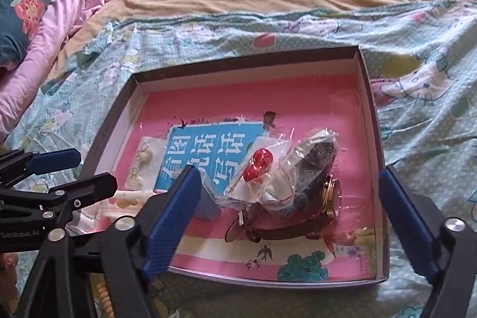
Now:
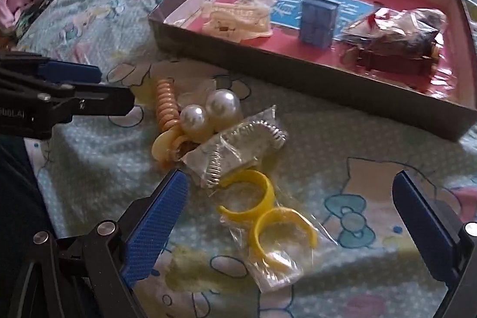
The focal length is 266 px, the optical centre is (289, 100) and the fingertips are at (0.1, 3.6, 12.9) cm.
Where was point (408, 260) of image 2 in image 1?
out of view
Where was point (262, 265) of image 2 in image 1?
out of view
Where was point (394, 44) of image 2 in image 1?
[273, 214]
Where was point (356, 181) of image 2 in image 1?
out of view
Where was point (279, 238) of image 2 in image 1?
out of view
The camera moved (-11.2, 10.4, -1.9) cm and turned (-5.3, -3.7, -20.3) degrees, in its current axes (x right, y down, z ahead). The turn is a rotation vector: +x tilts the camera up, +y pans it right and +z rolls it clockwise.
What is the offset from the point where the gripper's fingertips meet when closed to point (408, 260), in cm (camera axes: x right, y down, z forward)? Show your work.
Same point in image 1: out of view, so can't triangulate
Depth ≈ 12.5 cm
Right of the camera ≈ 7.0 cm
Down from the camera ≈ 9.4 cm
Offset = (right, down, depth) − fingertips = (7.0, 9.4, 12.5) − (0.1, 3.6, 12.9) = (6.9, 5.8, -0.4) cm
Between the fingers? no
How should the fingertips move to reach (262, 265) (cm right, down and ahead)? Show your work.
Same point in image 1: out of view, so can't triangulate
Depth ≈ 11.9 cm
Right of the camera ≈ -1.4 cm
Down from the camera ≈ 8.6 cm
Offset = (right, down, depth) − fingertips = (-1.4, 8.6, 11.9) − (0.1, 3.6, 12.9) = (-1.5, 5.0, -1.0) cm
Between the fingers? no
